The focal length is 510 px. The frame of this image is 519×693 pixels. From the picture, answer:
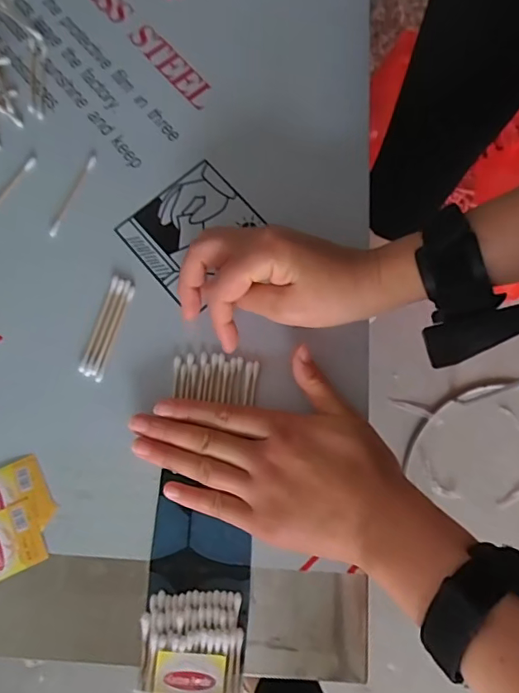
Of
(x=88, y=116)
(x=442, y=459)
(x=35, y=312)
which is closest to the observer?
(x=35, y=312)

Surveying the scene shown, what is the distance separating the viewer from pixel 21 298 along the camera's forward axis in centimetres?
36.4

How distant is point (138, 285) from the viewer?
0.363 metres

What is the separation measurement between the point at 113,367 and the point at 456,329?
0.226m

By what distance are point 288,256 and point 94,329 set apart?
14.9 centimetres

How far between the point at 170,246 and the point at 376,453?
20.4 cm

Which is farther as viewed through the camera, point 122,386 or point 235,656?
point 122,386

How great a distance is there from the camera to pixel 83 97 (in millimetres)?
410

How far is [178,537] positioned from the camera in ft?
1.046

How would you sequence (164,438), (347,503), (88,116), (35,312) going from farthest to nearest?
1. (88,116)
2. (35,312)
3. (164,438)
4. (347,503)

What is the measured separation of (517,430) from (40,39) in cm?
77.1

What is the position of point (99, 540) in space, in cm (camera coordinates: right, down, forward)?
(-10.0, 12.2, 32.0)

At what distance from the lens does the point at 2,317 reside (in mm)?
360

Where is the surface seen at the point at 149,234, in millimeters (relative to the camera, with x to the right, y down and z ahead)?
(-81, -83, 376)

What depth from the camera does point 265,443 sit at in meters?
0.312

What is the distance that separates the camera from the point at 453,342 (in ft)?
1.052

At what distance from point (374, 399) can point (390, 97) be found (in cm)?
43.9

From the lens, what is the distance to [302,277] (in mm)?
300

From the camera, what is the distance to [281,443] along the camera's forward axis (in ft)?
1.013

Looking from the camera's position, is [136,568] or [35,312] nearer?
[136,568]

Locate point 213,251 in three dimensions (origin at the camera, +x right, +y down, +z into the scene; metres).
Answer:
(-0.029, -0.060, 0.321)

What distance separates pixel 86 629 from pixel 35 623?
3.1 cm

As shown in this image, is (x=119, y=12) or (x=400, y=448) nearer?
(x=119, y=12)
